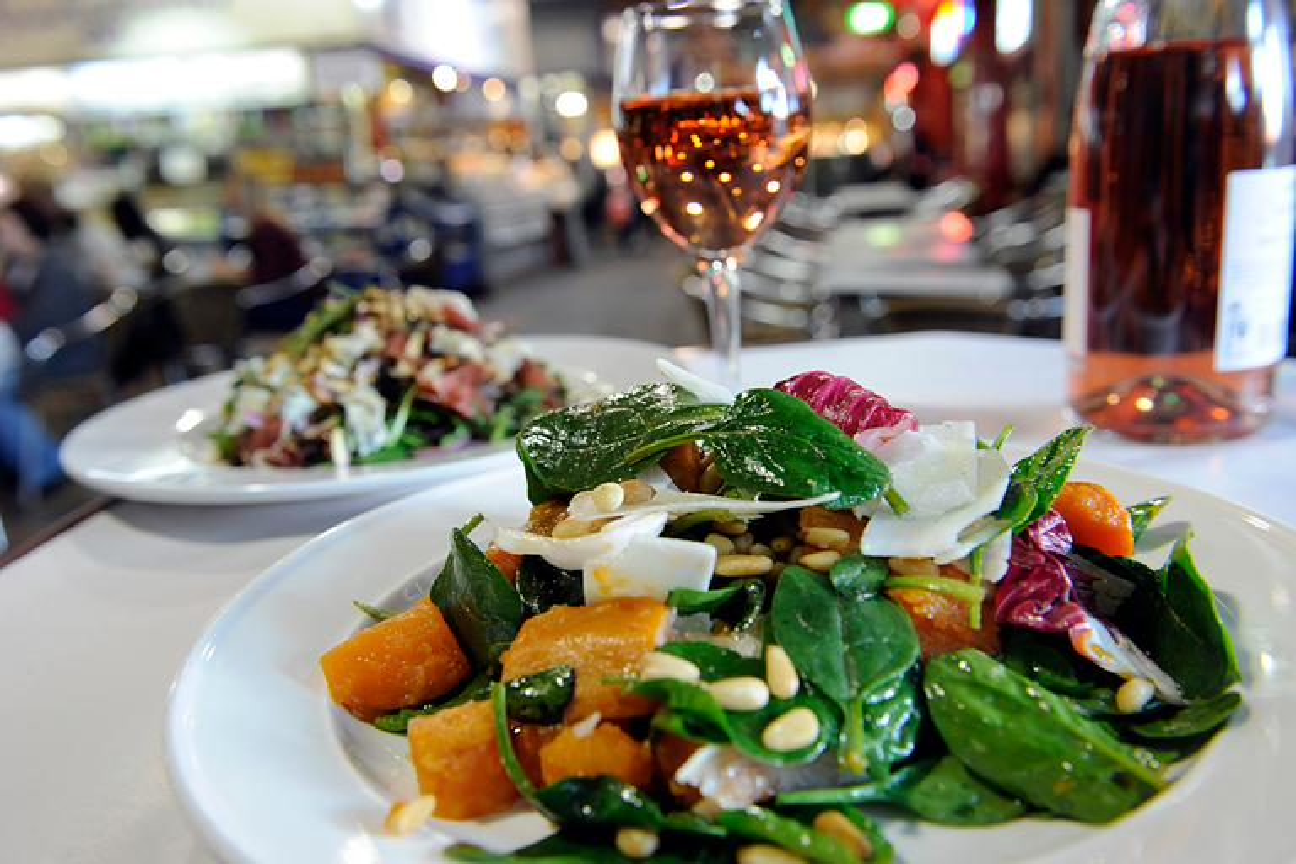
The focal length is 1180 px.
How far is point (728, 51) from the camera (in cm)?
43.4
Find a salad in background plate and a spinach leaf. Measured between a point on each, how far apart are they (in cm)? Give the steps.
Salad in background plate: at (382, 383), depth: about 54.1 cm
Spinach leaf: at (927, 793), depth: about 24.8 cm
Offset in the image plane: about 20.6 cm
Depth offset = 54.1 - 24.8 = 29.3 cm
Distance = sqrt(offset in the image plane^2 + depth offset^2) = sqrt(20.6^2 + 29.3^2) = 35.8 cm
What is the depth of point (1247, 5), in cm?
45.0
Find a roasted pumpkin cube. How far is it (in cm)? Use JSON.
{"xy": [593, 652], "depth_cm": 26.6}
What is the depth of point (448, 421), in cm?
53.8
